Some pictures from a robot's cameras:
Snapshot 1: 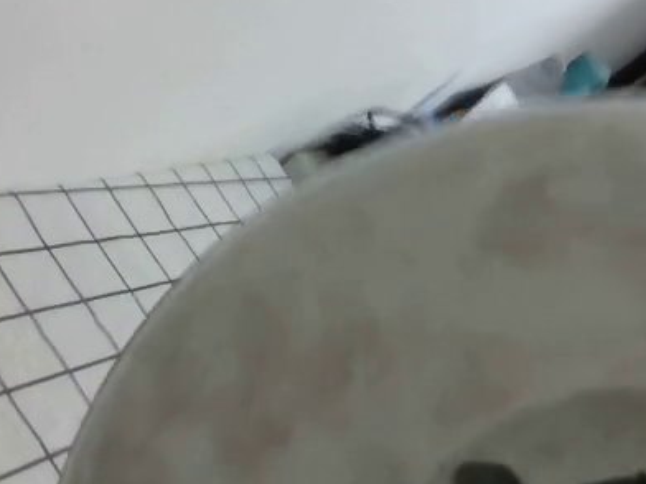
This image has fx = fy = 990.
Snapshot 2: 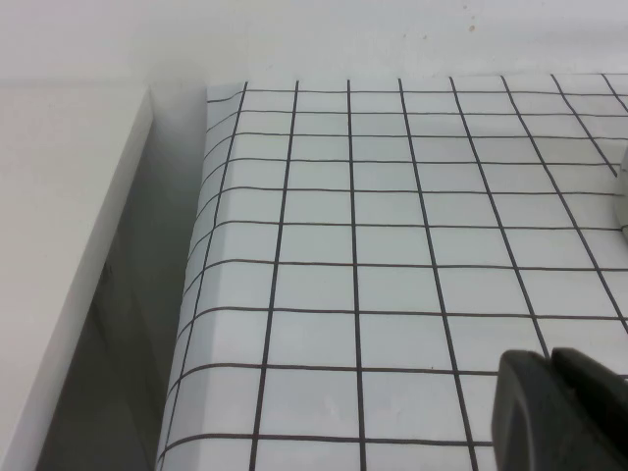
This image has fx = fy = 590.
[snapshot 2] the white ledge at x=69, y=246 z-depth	0.39 m.
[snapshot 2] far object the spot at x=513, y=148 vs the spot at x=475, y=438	The spot at x=513, y=148.
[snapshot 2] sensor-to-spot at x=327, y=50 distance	0.57 m.
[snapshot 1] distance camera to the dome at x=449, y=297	0.16 m.
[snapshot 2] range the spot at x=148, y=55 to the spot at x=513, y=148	0.34 m.
